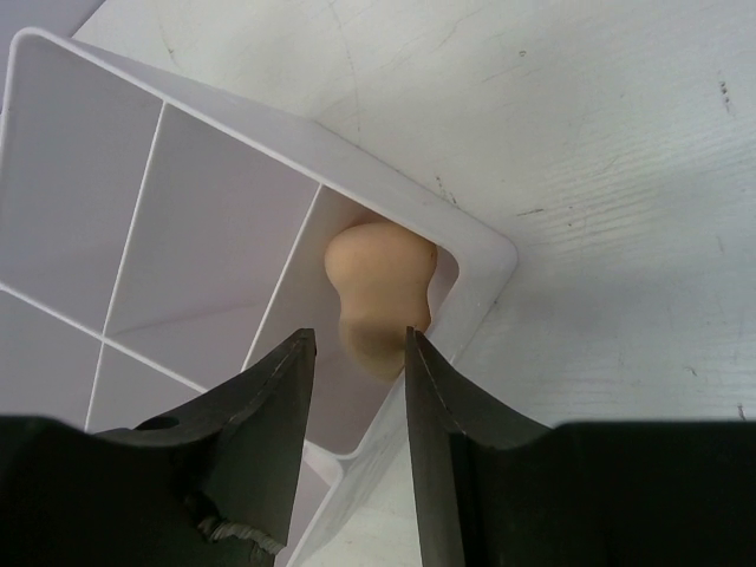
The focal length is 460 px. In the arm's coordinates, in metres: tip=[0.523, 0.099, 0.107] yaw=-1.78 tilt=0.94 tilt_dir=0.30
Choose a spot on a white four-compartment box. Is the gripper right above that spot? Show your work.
White four-compartment box: at (174, 207)
Going straight down, the gripper lands at: (362, 340)
Gap right in the image ≈ -0.068 m
Gap up in the image ≈ 0.044 m
Image right, in the arm's axes = (cos(yaw), sin(yaw)) = (cos(-1.78), sin(-1.78)) = (-0.208, -0.978)
Image up, in the arm's axes = (-sin(yaw), cos(yaw)) = (0.978, -0.208)
Move = gap right · image right + gap up · image up = -0.068 · (-0.208, -0.978) + 0.044 · (0.978, -0.208) = (0.057, 0.057) m
Target = tip + move = (0.523, 0.099) + (0.057, 0.057) = (0.580, 0.156) m
Length of the move = √(0.057² + 0.057²) = 0.081 m
Lined up (within 0.02 m)? 0.081 ≥ 0.02, so no
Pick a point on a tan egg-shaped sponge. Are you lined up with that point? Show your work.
Tan egg-shaped sponge: at (379, 262)
Going straight down, the gripper lands at: (362, 340)
Gap right in the image ≈ 0.006 m
Gap up in the image ≈ 0.026 m
Image right, in the arm's axes = (cos(yaw), sin(yaw)) = (cos(-1.78), sin(-1.78)) = (-0.208, -0.978)
Image up, in the arm's axes = (-sin(yaw), cos(yaw)) = (0.978, -0.208)
Move = gap right · image right + gap up · image up = 0.006 · (-0.208, -0.978) + 0.026 · (0.978, -0.208) = (0.024, -0.011) m
Target = tip + move = (0.523, 0.099) + (0.024, -0.011) = (0.547, 0.088) m
Length of the move = √(0.024² + (-0.011)²) = 0.026 m
Lined up (within 0.02 m)? 0.026 ≥ 0.02, so no
